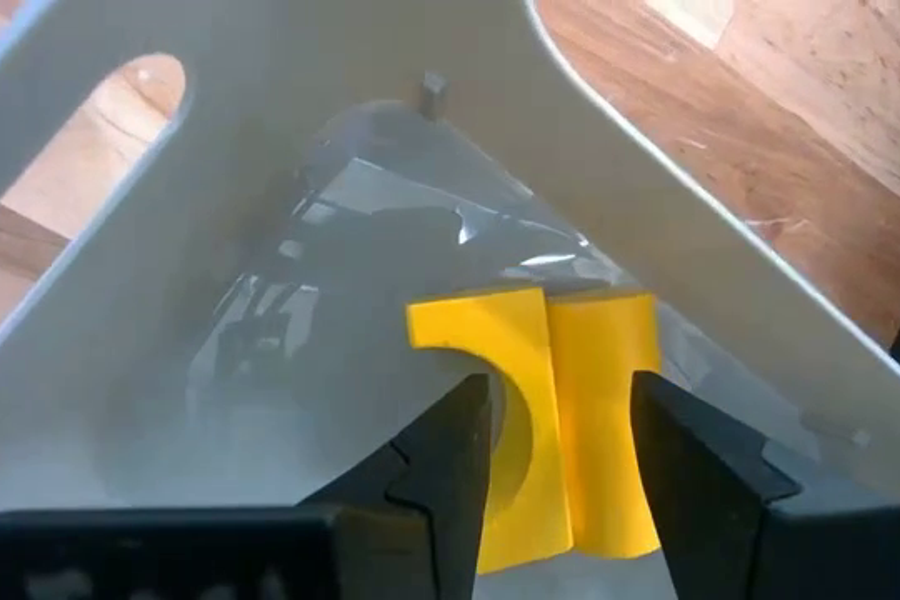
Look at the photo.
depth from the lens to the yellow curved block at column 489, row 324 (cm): 12
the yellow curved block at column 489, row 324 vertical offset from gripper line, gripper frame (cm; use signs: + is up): +1
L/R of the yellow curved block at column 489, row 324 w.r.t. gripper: left
